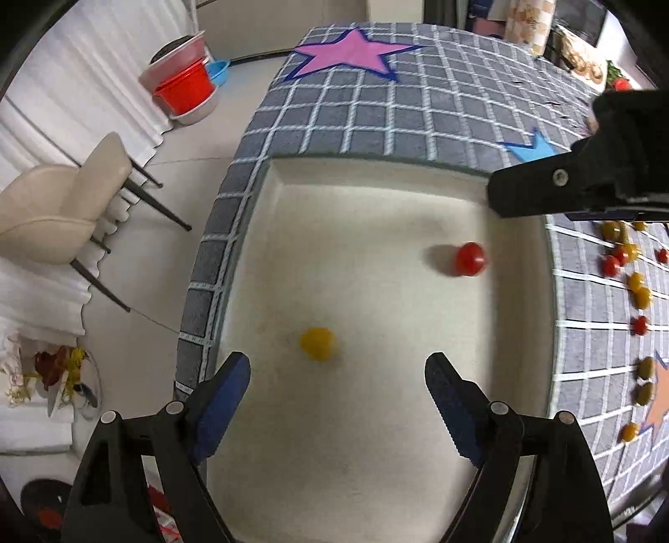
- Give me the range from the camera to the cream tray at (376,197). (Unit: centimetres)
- Its depth is about 18.7 centimetres.
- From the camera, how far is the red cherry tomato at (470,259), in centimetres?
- The camera is 14.7 centimetres from the red cherry tomato at (470,259).
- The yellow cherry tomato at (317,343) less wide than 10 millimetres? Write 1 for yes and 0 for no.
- 0
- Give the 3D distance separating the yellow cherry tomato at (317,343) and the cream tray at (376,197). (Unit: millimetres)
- Estimated: 115 millimetres.
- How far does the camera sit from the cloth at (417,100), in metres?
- 0.217 metres.
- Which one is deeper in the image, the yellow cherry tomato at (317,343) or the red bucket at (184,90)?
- Looks like the red bucket.
